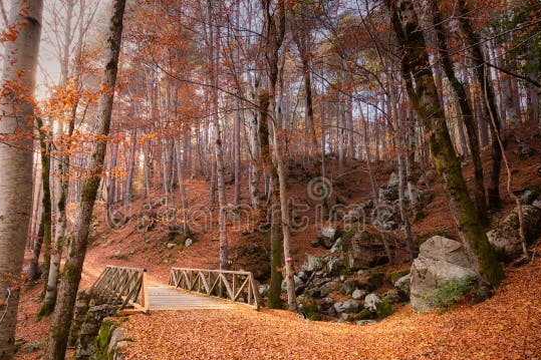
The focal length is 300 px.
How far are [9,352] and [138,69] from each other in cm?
1826

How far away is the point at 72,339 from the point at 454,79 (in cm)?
1455

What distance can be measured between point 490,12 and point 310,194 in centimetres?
1366

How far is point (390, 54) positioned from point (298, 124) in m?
19.2

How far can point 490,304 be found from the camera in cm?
541

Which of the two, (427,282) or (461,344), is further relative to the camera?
(427,282)

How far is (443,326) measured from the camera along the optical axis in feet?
17.2

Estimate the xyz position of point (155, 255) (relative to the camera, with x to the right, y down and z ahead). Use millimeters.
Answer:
(-7008, 4616, 17241)

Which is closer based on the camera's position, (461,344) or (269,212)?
(461,344)

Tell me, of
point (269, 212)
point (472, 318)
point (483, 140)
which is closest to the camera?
point (472, 318)

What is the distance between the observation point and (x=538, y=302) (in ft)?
15.7

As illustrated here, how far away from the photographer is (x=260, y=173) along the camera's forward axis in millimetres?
21871

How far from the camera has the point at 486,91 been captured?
6939mm

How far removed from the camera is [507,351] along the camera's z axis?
12.7 ft

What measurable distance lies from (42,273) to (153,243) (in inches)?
232

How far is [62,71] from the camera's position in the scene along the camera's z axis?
37.3 ft

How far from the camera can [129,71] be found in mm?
14429

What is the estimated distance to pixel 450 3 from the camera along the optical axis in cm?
1063

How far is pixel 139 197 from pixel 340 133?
18.5m

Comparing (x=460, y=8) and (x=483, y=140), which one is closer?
(x=460, y=8)

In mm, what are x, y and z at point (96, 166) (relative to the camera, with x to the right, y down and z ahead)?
(-3223, -207, 5373)

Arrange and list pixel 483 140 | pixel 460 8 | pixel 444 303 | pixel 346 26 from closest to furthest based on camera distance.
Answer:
1. pixel 444 303
2. pixel 460 8
3. pixel 346 26
4. pixel 483 140

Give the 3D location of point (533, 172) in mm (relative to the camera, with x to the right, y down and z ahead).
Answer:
(11640, -191, 13981)
